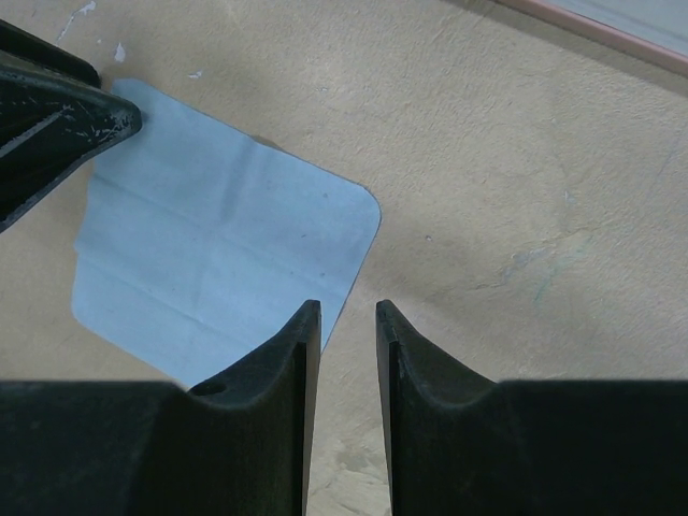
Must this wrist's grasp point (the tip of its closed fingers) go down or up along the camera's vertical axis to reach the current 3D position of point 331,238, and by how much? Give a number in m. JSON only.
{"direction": "up", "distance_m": 0.027}

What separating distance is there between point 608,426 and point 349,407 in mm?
183

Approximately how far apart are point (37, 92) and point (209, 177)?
2.64 inches

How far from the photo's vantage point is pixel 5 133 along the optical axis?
0.437 ft

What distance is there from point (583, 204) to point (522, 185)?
0.074ft

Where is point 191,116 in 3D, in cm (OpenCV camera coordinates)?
(-6.8, -6.3, 18.0)

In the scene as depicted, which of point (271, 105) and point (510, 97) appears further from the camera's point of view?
point (271, 105)

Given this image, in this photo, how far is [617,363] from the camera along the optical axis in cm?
16.6

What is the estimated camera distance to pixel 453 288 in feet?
0.57

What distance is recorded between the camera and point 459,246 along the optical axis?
0.17m

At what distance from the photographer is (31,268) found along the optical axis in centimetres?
23.0

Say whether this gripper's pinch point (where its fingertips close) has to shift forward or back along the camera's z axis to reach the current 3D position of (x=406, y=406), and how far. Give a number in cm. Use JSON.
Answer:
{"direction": "back", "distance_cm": 7.9}

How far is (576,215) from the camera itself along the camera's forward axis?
0.506 ft

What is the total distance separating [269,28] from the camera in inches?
6.35

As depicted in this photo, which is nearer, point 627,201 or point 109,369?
point 627,201

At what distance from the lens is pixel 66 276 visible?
226mm

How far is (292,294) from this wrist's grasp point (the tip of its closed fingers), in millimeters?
51

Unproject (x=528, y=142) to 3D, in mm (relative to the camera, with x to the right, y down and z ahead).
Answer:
(64, -44, 151)

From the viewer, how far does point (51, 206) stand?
214mm

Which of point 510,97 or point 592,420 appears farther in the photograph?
point 510,97

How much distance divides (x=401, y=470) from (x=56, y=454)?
6.2 centimetres

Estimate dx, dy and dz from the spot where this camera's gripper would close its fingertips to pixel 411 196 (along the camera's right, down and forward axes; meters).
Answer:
(0.025, -0.042, 0.017)

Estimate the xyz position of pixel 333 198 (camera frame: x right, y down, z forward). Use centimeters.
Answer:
(-0.7, -2.7, 17.5)

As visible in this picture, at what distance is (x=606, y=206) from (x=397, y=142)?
0.262 feet

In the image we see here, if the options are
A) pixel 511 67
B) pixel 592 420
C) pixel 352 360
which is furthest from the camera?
pixel 352 360

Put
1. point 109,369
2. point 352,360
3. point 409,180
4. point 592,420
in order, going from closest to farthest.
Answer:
1. point 592,420
2. point 409,180
3. point 352,360
4. point 109,369

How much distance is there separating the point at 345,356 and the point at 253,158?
0.10m
